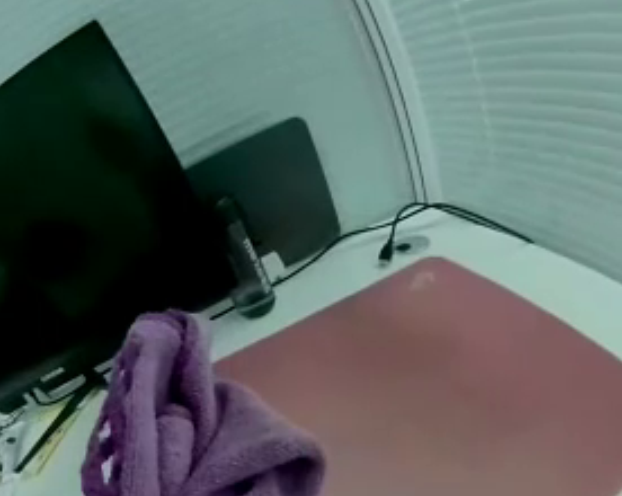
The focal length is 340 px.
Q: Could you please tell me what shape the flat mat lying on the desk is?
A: Rectangular with rounded corners
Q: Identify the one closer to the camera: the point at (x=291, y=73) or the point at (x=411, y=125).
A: point at (x=291, y=73)
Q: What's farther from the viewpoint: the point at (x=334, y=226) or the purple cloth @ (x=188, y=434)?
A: point at (x=334, y=226)
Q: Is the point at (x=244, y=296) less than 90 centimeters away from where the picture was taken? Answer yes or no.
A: Yes
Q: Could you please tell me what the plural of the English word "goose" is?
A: The plural of "goose" is "geese".
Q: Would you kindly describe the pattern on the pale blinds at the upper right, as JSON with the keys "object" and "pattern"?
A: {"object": "blinds", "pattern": "horizontal slats"}
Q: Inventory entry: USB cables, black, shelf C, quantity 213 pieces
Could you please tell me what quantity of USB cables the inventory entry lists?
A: The inventory entry lists 213 pieces.
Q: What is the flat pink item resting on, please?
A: The flat pink item is resting on a white desk.
